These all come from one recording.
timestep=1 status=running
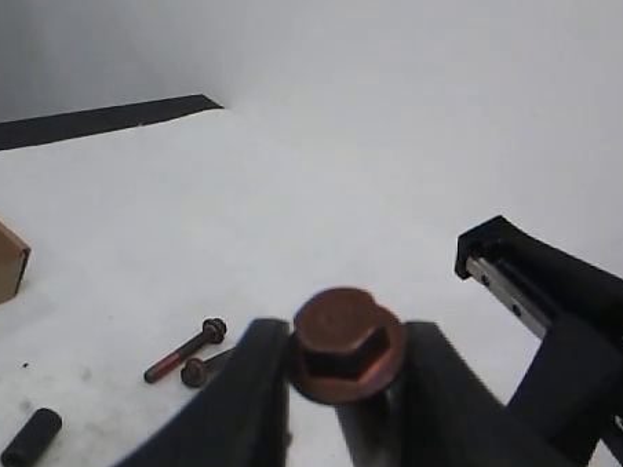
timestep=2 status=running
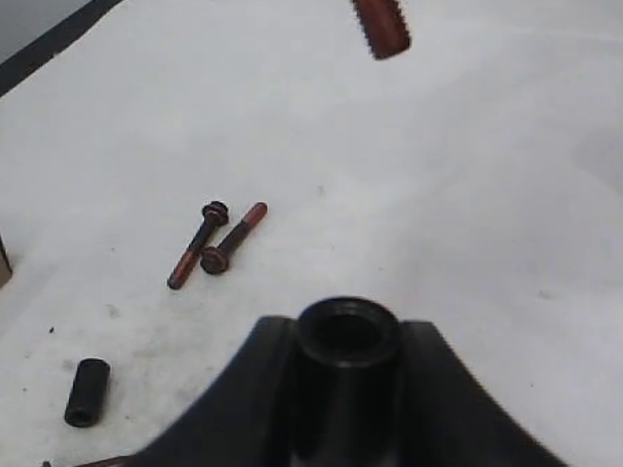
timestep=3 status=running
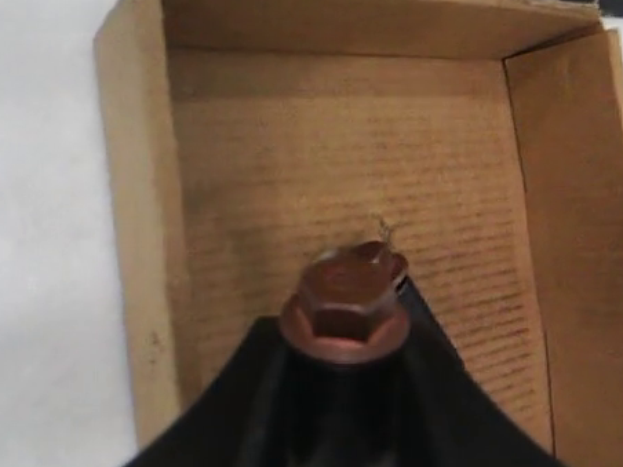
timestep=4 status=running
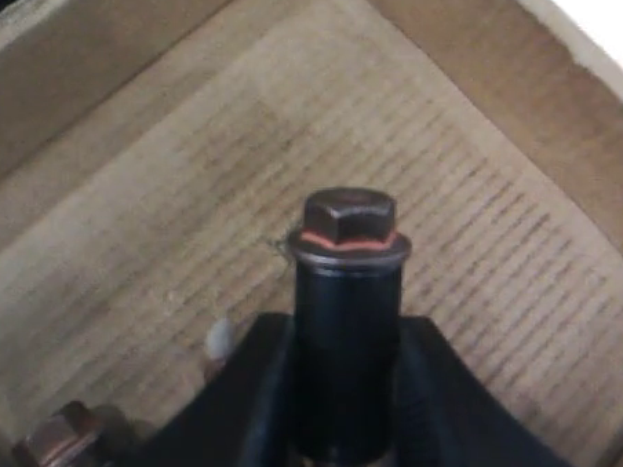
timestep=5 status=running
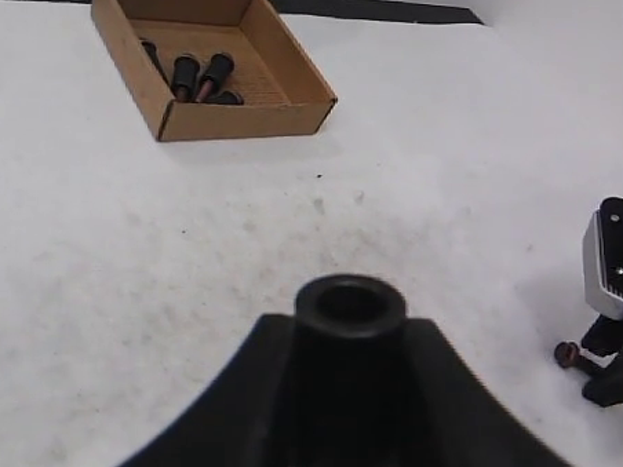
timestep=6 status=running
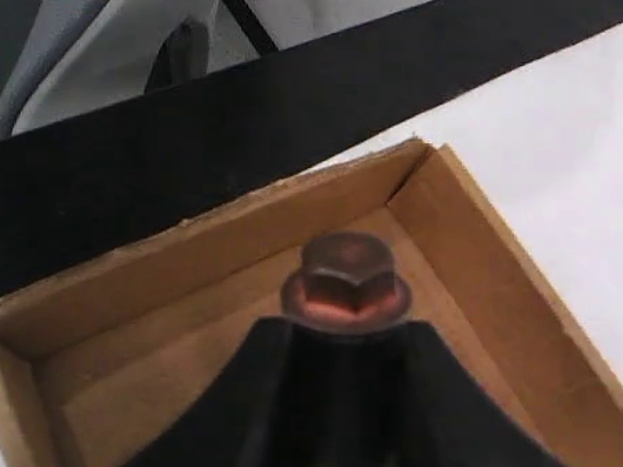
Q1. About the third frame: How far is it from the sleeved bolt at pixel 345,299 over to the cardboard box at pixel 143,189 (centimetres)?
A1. About 6 centimetres.

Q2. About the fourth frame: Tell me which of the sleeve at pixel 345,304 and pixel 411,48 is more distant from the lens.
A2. Pixel 411,48.

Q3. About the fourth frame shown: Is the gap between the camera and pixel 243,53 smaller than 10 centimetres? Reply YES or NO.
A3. NO.

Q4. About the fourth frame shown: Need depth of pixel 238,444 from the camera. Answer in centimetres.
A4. About 8 centimetres.

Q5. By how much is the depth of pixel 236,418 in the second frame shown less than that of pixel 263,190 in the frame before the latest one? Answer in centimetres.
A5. 42 centimetres.

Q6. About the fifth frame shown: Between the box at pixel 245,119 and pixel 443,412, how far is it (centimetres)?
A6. About 45 centimetres.

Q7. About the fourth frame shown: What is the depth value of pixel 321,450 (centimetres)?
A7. About 11 centimetres.

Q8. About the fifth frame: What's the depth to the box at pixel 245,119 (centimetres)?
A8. About 52 centimetres.

